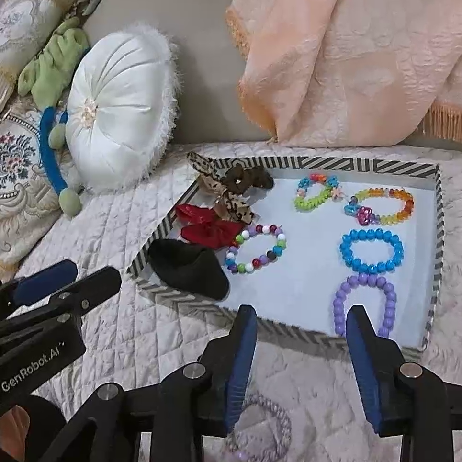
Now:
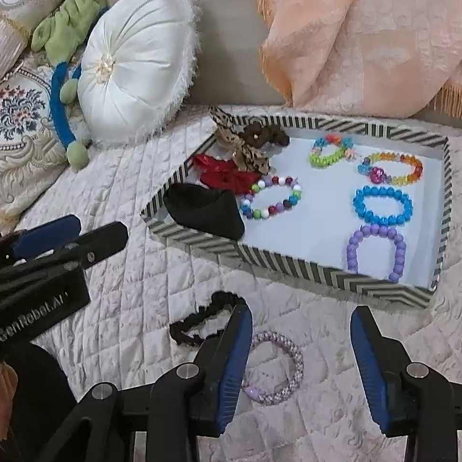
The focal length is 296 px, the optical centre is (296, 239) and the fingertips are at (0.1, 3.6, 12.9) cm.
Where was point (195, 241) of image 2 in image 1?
[180, 300]
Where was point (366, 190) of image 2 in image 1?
[353, 235]
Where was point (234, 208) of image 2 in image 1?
[216, 266]
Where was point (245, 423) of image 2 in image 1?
out of view
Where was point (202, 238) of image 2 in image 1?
[186, 299]
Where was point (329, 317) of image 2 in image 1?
[316, 378]
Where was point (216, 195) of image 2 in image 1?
[196, 254]
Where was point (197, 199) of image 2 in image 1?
[180, 257]
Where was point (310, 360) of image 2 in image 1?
[298, 424]
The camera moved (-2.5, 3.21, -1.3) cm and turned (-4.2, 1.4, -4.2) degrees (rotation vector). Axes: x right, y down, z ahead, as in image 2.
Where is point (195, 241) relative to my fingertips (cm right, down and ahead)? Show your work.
In image 1: (180, 300)
Lens distortion: too large to triangulate
Depth by eye: about 30.5 cm
Right of the camera: about -10.9 cm
Down from the camera: about 0.2 cm
Offset = (right, down, depth) - fingertips = (-10.9, 0.2, 30.5) - (0.1, 3.6, 12.9) = (-11.0, -3.4, 17.6) cm
Between the fingers? no
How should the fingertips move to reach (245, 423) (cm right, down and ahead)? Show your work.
In image 1: out of view, so can't triangulate
Depth by eye: about 19.3 cm
Right of the camera: about -3.9 cm
Down from the camera: about 14.1 cm
Offset = (right, down, depth) - fingertips = (-3.9, 14.1, 19.3) - (0.1, 3.6, 12.9) = (-4.0, 10.5, 6.4) cm
Between the fingers? no
